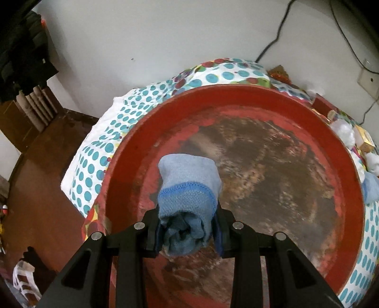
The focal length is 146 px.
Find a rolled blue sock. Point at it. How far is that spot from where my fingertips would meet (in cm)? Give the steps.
Where the fingertips would meet: pixel (188, 199), depth ≈ 13.1 cm
Rolled blue sock: pixel (187, 187), depth ≈ 8.6 cm
Forward = object depth − fingertip depth = 8.6 − 13.1 = -4.5 cm
Right of the fingertips ≈ -0.1 cm
Down from the fingertips ≈ -1.9 cm
Total distance = √(forward² + right² + down²) = √((-4.5)² + (-0.1)² + (-1.9)²) = 4.9 cm
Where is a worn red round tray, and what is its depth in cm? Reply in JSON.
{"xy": [236, 97], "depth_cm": 20.4}
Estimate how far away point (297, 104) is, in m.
0.170
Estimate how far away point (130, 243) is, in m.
0.063
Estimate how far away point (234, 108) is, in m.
0.213
